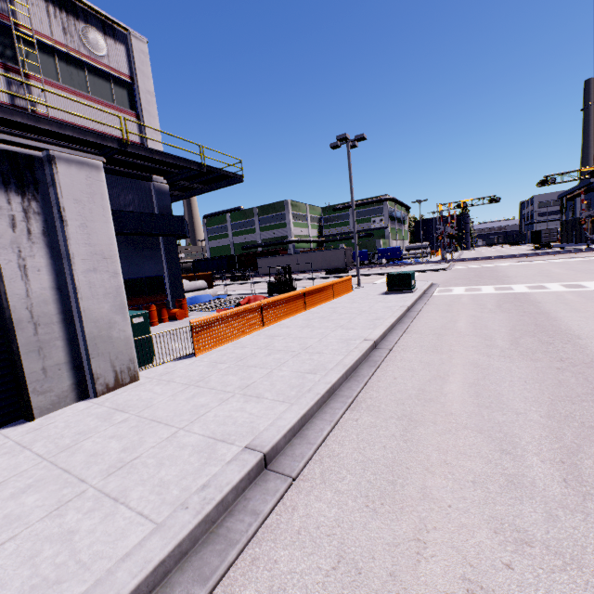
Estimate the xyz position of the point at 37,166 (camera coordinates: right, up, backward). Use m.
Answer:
(-4.83, 2.43, -5.54)

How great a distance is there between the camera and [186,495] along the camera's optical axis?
3178 mm

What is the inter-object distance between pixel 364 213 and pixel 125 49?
59848mm

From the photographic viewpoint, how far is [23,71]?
11469mm

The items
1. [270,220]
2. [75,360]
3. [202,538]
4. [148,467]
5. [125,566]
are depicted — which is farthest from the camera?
[270,220]

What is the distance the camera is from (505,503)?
2.97 m

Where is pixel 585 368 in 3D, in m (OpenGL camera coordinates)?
(5.51, -1.38, -5.68)

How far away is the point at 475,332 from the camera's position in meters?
8.68

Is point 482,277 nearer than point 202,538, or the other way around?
point 202,538

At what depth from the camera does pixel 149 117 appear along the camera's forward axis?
52.5ft

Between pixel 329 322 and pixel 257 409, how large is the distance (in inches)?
249

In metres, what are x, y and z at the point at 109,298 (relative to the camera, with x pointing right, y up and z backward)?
(-4.01, -0.03, -6.37)

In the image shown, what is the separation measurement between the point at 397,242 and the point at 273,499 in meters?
77.1

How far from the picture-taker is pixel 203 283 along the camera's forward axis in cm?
2409

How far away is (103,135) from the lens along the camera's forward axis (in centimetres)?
1110

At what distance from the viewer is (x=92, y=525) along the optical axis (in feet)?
9.53

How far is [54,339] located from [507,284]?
20.5 m

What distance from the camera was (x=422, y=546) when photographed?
264cm

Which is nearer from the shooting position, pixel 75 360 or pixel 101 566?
pixel 101 566

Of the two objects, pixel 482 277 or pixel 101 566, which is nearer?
pixel 101 566

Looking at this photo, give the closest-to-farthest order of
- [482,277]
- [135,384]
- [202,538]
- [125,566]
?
[125,566], [202,538], [135,384], [482,277]

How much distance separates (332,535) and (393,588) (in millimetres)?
651

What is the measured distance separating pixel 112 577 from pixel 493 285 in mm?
20096
